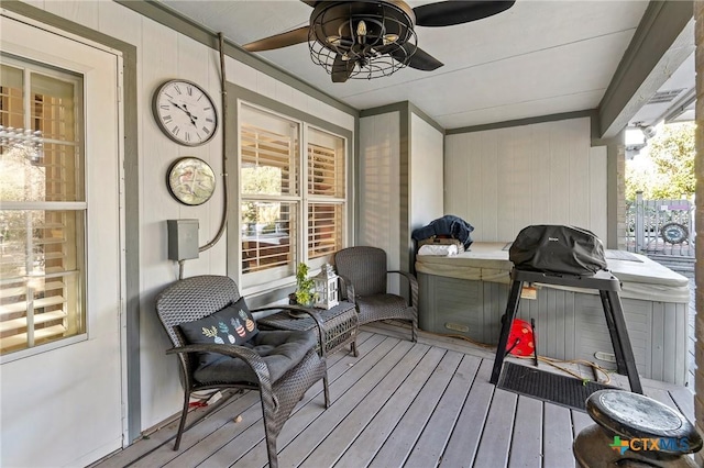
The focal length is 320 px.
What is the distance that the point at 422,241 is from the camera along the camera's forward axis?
3887mm

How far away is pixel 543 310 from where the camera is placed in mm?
3043

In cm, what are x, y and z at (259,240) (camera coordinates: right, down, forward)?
(-86, 6, 295)

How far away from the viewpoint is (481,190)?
4945mm

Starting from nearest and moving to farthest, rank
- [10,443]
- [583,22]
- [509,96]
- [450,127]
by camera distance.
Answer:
[10,443] → [583,22] → [509,96] → [450,127]

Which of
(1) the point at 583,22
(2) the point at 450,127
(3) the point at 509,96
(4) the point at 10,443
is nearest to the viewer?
(4) the point at 10,443

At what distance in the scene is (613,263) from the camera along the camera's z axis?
3.16 metres

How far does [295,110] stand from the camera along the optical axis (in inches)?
126

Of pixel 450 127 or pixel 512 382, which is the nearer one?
pixel 512 382

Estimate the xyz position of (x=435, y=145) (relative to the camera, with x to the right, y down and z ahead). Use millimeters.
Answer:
(1231, -1313, 4750)

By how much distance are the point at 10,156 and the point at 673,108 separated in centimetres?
600

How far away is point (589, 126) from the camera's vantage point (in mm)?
4191

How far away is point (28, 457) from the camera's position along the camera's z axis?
1.54 m

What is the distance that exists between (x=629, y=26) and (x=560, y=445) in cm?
288

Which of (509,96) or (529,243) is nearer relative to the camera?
(529,243)

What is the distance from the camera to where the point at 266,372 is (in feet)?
5.46

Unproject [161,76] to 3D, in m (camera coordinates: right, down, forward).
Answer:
(-1.25, -1.03, 2.09)

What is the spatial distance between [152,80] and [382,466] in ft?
8.78

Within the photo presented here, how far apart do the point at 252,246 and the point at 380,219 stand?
1.76 metres

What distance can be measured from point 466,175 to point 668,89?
2334mm

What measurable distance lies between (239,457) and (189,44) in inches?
105

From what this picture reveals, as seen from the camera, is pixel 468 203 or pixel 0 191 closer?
pixel 0 191

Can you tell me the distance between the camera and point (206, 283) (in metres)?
2.21
